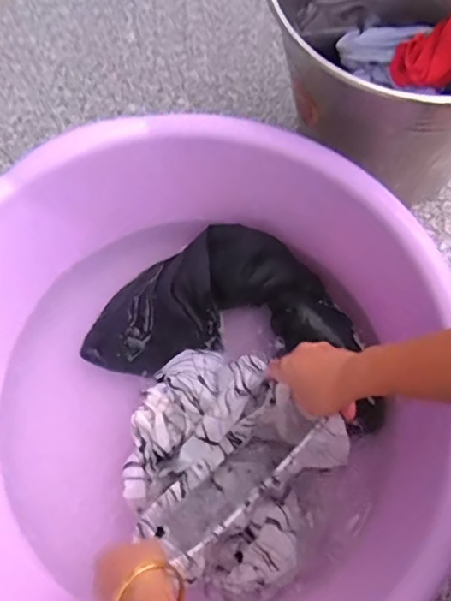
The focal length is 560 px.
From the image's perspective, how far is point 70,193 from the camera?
2.045ft

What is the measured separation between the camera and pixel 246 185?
2.082 feet

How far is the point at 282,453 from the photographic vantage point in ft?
2.055

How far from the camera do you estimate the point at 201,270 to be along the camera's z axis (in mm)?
664

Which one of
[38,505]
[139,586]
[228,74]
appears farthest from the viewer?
[228,74]

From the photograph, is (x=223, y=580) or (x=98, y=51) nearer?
(x=223, y=580)

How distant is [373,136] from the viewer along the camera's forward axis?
0.595 meters

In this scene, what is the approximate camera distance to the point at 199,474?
609 mm

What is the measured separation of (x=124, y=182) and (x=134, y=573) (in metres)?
0.399

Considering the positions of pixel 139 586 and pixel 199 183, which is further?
pixel 199 183

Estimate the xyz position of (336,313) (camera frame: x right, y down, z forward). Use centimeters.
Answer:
(13.2, 1.6, 66.3)

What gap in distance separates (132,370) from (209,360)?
0.100 metres

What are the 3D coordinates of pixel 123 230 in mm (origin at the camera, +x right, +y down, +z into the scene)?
(-119, -81, 667)

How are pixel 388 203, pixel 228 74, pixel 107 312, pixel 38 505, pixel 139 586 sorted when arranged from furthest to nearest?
pixel 228 74 > pixel 107 312 > pixel 38 505 > pixel 388 203 > pixel 139 586

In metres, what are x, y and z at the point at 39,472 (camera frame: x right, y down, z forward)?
(-0.215, 0.199, 0.653)

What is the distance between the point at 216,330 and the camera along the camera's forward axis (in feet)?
2.237

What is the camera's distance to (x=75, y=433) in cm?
67.3

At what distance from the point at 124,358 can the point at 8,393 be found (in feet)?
0.519

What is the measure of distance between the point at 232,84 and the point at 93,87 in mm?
213

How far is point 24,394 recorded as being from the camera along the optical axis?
0.708 metres

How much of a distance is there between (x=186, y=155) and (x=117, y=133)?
74 millimetres

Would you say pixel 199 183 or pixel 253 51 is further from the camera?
pixel 253 51

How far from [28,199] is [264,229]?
10.40 inches
